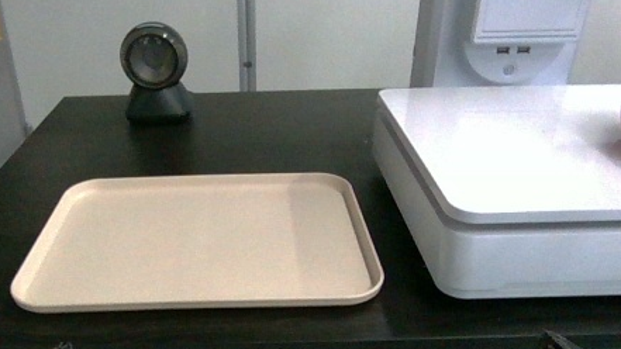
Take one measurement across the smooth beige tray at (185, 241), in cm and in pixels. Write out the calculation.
Actual span ≈ 30.1 cm
Edges: (33, 246), (369, 237)
Apparent span = √((369 − 33)² + (246 − 237)²) = 336 px
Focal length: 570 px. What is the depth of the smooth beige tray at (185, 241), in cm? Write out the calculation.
Distance = focal length × actual span / apparent span = 570 × 30.1 / 336 = 51.1 cm
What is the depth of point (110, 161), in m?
0.694
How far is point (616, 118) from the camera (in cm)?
52.8
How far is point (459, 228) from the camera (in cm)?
39.8
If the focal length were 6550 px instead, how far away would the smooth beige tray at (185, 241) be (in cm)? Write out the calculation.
Distance = focal length × actual span / apparent span = 6550 × 30.1 / 336 = 586.8 cm
